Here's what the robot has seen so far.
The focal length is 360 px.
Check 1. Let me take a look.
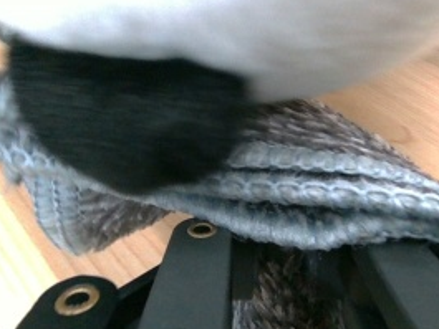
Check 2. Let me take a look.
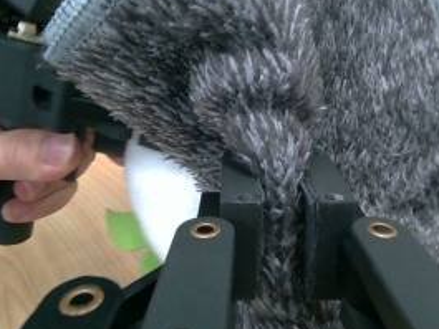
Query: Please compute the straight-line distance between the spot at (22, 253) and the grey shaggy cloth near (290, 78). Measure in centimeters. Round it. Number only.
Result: 32
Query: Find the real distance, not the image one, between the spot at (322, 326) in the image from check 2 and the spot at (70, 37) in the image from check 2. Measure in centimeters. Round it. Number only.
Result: 9
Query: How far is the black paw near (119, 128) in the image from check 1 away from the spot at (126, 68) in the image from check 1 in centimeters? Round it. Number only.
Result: 1
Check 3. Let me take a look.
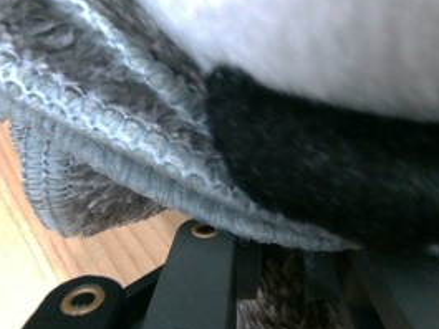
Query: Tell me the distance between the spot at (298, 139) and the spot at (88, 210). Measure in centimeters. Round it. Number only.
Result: 6
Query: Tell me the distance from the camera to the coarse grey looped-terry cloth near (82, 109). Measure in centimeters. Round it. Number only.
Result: 6
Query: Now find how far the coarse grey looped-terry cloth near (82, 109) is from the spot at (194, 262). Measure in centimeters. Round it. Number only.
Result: 3
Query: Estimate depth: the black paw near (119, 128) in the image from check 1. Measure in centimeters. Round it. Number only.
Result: 6
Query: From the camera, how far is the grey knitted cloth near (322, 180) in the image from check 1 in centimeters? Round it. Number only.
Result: 7
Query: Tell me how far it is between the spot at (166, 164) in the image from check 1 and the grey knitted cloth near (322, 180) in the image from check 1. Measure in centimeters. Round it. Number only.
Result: 3
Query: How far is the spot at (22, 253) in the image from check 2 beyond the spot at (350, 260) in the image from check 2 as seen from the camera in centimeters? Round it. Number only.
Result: 25
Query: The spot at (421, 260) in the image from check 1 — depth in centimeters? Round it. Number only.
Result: 6
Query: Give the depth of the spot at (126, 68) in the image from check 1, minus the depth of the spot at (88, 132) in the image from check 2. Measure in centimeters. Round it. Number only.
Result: -10
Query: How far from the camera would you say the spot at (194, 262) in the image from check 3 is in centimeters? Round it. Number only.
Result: 6
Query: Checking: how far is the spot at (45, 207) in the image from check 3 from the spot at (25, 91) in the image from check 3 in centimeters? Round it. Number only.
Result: 3
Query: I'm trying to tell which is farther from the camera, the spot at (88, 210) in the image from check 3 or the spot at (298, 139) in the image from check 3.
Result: spot at (88, 210) in the image from check 3
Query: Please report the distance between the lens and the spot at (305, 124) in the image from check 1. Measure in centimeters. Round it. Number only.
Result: 8
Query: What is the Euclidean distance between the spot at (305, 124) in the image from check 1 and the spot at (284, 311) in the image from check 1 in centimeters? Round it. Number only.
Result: 4
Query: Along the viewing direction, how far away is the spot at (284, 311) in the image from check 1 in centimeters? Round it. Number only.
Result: 9
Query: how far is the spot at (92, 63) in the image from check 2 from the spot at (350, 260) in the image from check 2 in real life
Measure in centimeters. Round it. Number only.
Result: 7
